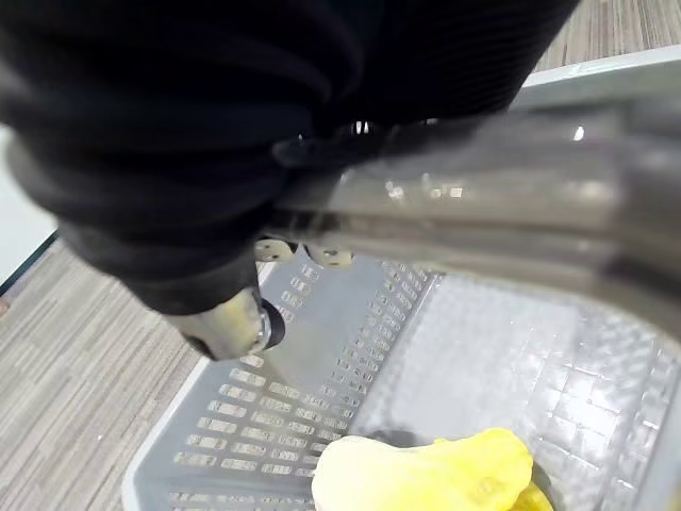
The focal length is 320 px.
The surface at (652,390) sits 191 mm from the camera.
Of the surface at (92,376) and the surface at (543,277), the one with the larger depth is the surface at (92,376).
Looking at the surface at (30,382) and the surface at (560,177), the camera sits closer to the surface at (560,177).
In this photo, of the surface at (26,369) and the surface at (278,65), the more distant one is the surface at (26,369).
